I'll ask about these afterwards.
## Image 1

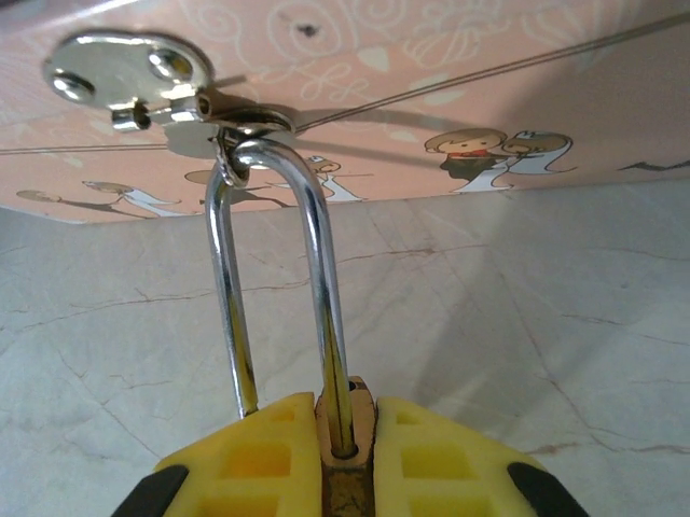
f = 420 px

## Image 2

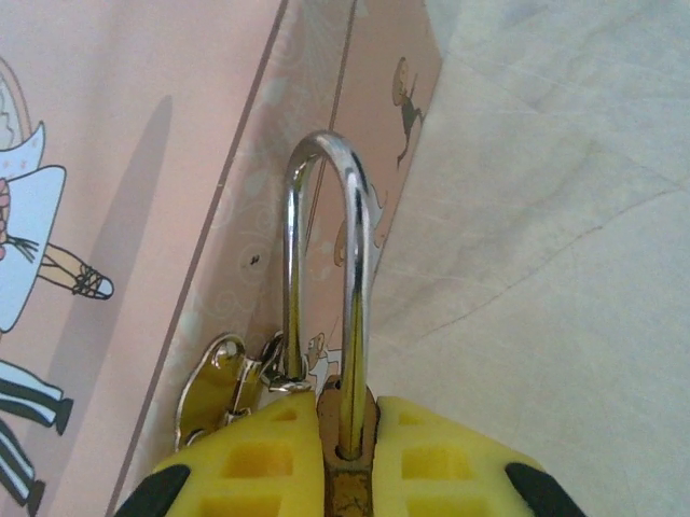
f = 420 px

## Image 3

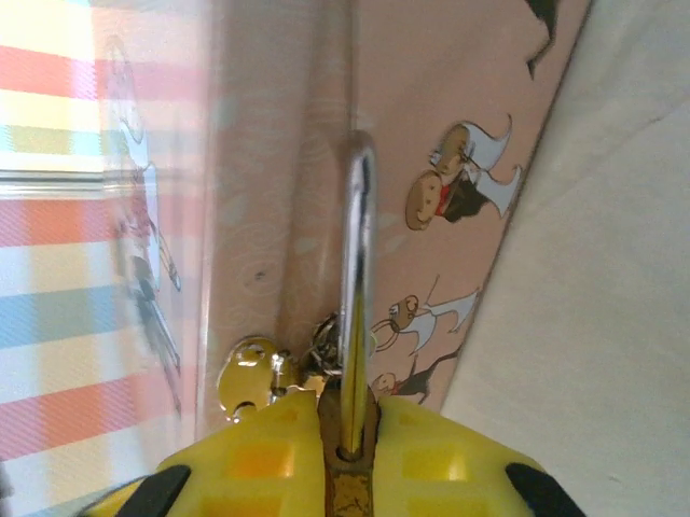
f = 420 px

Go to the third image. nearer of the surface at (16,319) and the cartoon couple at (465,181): The cartoon couple at (465,181)
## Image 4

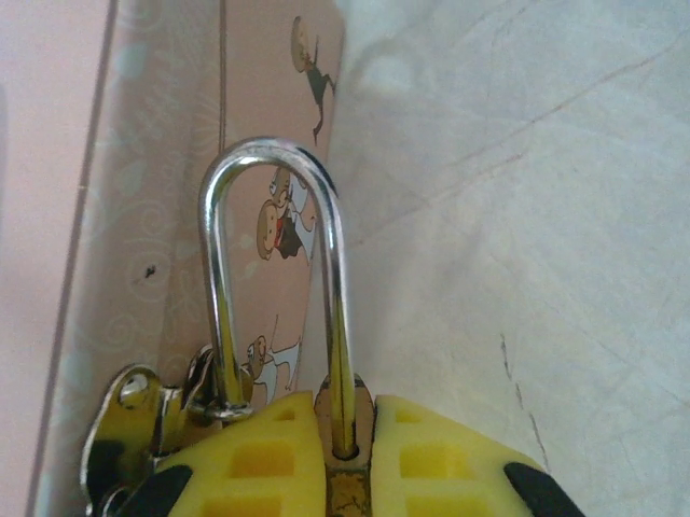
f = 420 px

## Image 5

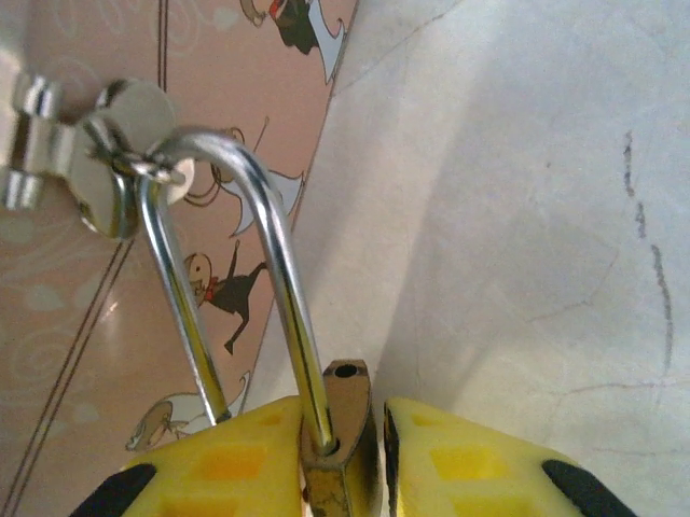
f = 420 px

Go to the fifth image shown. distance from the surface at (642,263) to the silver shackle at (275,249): 7 centimeters
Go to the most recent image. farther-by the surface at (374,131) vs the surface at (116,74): 4 centimeters
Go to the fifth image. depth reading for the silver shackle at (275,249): 6 centimeters
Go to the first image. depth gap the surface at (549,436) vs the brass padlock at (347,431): 2 centimeters
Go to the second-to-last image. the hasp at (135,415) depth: 6 centimeters
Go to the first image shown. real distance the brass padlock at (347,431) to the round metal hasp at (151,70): 7 centimeters
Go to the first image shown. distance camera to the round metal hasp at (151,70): 6 centimeters
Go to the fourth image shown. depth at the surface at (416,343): 12 centimeters
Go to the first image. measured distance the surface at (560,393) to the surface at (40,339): 18 centimeters
